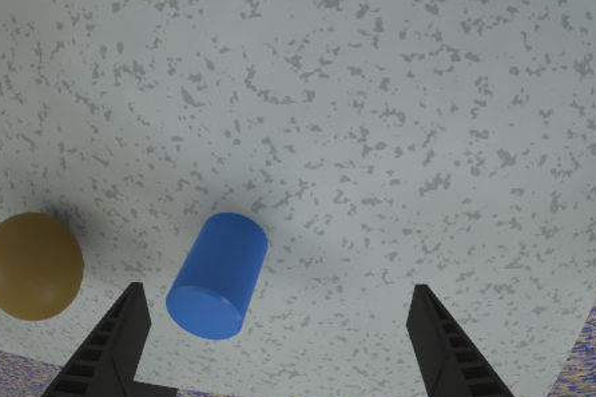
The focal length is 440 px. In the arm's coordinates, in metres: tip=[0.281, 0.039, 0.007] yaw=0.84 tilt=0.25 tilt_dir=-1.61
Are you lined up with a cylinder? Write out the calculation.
Cylinder: at (218, 277)
Going straight down, the gripper lands at: (315, 168)
Error right in the image ≈ -0.034 m
Error up in the image ≈ -0.032 m
Image right, in the arm's axes = (cos(yaw), sin(yaw)) = (cos(0.84), sin(0.84)) = (0.667, 0.745)
Image up, in the arm's axes = (-sin(yaw), cos(yaw)) = (-0.745, 0.667)
Move = error right × image right + error up × image up = -0.034 × (0.667, 0.745) + (-0.032) × (-0.745, 0.667) = (0.001, -0.047) m
New position = tip + move = (0.281, 0.039) + (0.001, -0.047) = (0.282, -0.008) m
Distance to move = √(0.001² + (-0.047)²) = 0.047 m
Lined up (within 0.02 m)? 0.047 ≥ 0.02, so no
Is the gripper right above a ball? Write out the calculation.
Ball: at (32, 266)
Going straight down, the gripper lands at: (315, 168)
Error right in the image ≈ -0.143 m
Error up in the image ≈ -0.047 m
Image right, in the arm's axes = (cos(yaw), sin(yaw)) = (cos(0.84), sin(0.84)) = (0.667, 0.745)
Image up, in the arm's axes = (-sin(yaw), cos(yaw)) = (-0.745, 0.667)
Move = error right × image right + error up × image up = -0.143 × (0.667, 0.745) + (-0.047) × (-0.745, 0.667) = (-0.060, -0.138) m
New position = tip + move = (0.281, 0.039) + (-0.060, -0.138) = (0.221, -0.099) m
Distance to move = √((-0.060)² + (-0.138)²) = 0.150 m
Lined up (within 0.02 m)? 0.150 ≥ 0.02, so no
